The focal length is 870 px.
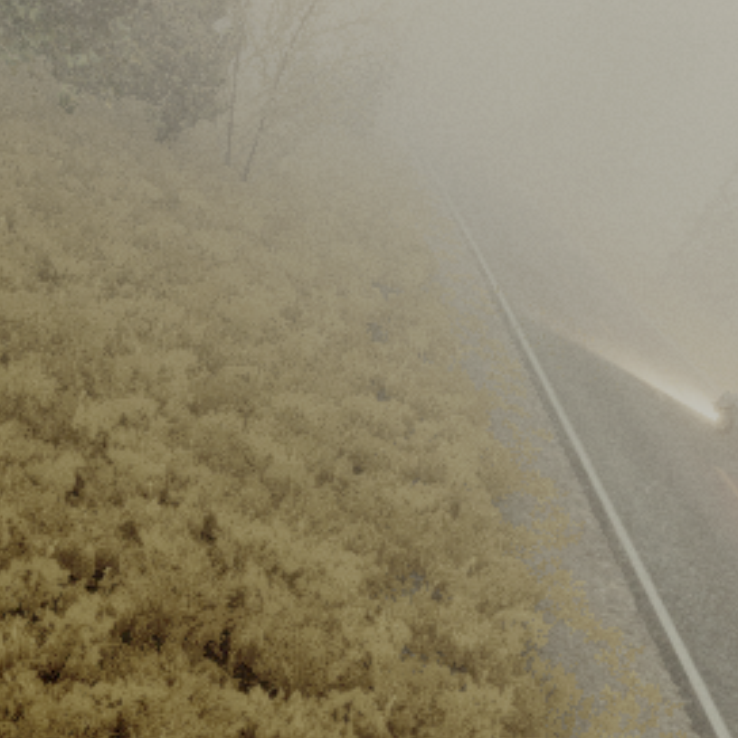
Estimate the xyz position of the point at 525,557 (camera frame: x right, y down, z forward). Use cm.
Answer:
(196, 238, 1051)

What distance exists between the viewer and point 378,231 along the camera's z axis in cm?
2345

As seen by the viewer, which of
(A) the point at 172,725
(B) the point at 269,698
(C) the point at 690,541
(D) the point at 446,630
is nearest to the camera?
(A) the point at 172,725

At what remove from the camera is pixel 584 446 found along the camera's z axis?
1505 centimetres

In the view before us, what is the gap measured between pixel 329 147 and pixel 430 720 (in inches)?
1138

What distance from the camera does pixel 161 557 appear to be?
7414 mm

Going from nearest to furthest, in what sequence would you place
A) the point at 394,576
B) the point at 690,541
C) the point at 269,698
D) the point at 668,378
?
the point at 269,698, the point at 394,576, the point at 690,541, the point at 668,378

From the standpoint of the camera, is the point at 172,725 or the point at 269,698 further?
the point at 269,698

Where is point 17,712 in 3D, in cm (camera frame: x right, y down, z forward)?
(-230, 227, 556)

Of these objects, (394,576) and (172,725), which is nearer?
(172,725)

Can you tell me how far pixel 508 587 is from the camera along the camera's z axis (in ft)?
28.5

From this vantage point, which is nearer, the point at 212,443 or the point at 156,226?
the point at 212,443

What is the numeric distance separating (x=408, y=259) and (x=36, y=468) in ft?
48.7

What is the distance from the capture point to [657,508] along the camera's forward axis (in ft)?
44.4

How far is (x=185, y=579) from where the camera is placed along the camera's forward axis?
6922 mm

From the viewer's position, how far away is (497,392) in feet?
53.8

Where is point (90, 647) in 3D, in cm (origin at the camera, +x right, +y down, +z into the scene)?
(-205, 208, 632)

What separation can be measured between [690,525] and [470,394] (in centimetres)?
411

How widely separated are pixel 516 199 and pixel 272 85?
28.2 meters

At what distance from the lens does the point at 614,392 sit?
1913 centimetres
